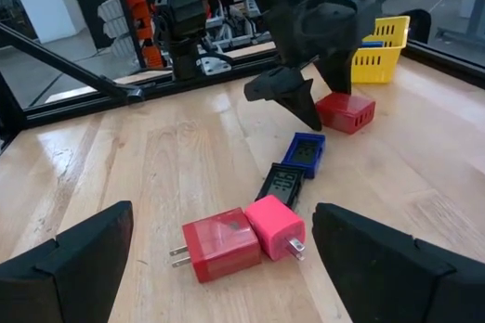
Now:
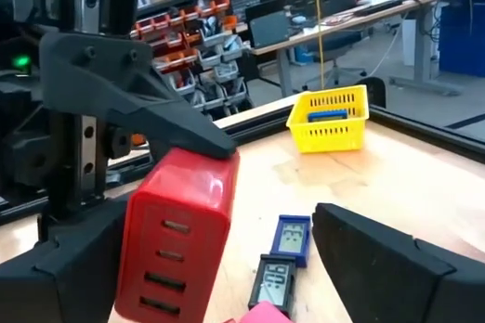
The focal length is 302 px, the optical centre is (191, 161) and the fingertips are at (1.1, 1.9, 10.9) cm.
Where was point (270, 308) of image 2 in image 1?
[276, 200]
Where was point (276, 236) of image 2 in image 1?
[289, 150]
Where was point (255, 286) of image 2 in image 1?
[264, 187]
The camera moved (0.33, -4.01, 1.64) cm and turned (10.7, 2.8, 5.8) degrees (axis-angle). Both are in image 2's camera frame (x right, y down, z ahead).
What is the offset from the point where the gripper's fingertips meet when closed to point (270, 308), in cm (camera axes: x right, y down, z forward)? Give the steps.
Match in image 1: (276, 200)
Lens distortion: small
Without the rotation = (276, 200) rotated by (-10.7, -2.8, -5.8) degrees = (270, 250)
Disparity in y = 250 − 308 = -58 px
Pixels from centre = 250 − 161 = 89 px
Depth = (focal length × move down − pixels from centre × move ahead) / disparity = (302 × (-4.01) − 89 × 1.64) / (-58) = (-1211.02 − 145.96) / (-58) = -1356.98 / (-58) = 23.4 cm
Right of the camera = (x − centre x) × depth / focal length = (270 − 191) × 23.4 / 302 = 6.1 cm
Down from the camera = (y − centre y) × depth / focal length = (308 − 161) × 23.4 / 302 = 11.4 cm
Offset = (right, down, depth) − fingertips = (6.1, 11.4, 23.4) − (1.1, 1.9, 10.9) = (5.0, 9.5, 12.5) cm
Between the fingers? no
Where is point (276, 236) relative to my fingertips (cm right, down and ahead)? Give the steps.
Match in image 1: (289, 150)
Lens distortion: small
Without the rotation = (289, 150) rotated by (-10.7, -2.8, -5.8) degrees = (275, 197)
Disparity in y = 197 − 236 = -39 px
Pixels from centre = 197 − 161 = 36 px
Depth = (focal length × move down − pixels from centre × move ahead) / disparity = (302 × (-4.01) − 36 × 1.64) / (-39) = (-1211.02 − 59.04) / (-39) = -1270.06 / (-39) = 32.6 cm
Right of the camera = (x − centre x) × depth / focal length = (276 − 191) × 32.6 / 302 = 9.2 cm
Down from the camera = (y − centre y) × depth / focal length = (236 − 161) × 32.6 / 302 = 8.1 cm
Offset = (right, down, depth) − fingertips = (9.2, 8.1, 32.6) − (1.1, 1.9, 10.9) = (8.1, 6.2, 21.7) cm
Between the fingers? no
